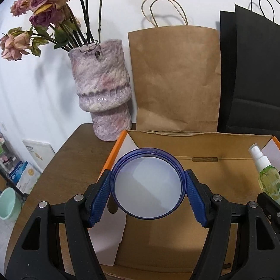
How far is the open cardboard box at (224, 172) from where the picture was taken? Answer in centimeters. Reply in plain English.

In this image, the depth of the open cardboard box at (224, 172) is roughly 21.6 centimeters.

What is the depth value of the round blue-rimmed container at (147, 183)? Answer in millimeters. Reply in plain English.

The range from the camera to the round blue-rimmed container at (147, 183) is 111 millimeters.

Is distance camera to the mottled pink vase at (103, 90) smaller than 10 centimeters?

no

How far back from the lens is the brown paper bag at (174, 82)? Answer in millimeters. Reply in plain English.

The estimated depth of the brown paper bag at (174, 82) from the camera is 250 millimeters.

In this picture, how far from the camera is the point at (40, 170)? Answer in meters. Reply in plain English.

In camera coordinates, the point at (40, 170) has a depth of 0.959 meters.

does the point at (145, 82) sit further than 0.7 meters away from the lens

no

